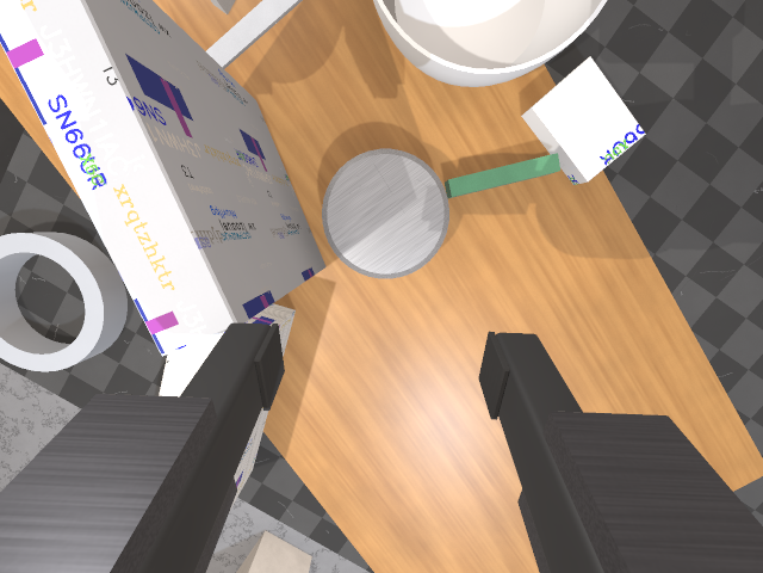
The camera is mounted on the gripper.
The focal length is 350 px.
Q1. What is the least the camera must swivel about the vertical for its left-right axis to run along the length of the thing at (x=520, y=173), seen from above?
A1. 13°

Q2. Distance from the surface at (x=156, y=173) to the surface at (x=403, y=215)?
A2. 15cm

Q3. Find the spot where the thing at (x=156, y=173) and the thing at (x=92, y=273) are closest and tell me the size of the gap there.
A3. 13cm

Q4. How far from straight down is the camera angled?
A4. 10°

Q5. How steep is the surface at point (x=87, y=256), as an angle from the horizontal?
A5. 89°

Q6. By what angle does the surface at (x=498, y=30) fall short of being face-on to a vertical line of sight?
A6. 0°

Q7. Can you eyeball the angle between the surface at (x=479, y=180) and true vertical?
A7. 90°

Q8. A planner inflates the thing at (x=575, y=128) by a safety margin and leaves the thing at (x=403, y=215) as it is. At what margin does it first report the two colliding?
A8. 8cm

